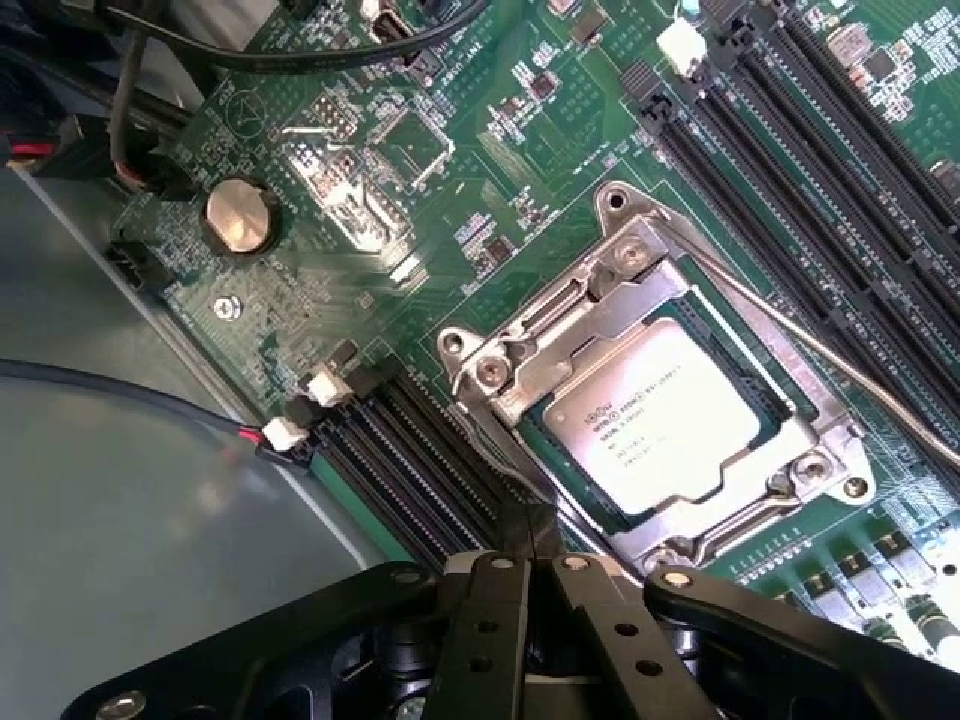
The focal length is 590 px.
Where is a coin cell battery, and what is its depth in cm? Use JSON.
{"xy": [239, 215], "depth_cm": 16.4}
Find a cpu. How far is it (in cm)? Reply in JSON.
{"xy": [656, 419], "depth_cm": 14.9}
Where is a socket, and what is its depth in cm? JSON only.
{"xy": [810, 468], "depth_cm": 14.5}
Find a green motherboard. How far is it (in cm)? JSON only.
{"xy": [449, 195], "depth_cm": 15.6}
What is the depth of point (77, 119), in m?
0.136
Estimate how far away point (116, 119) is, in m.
0.140
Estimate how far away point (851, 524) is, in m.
0.152
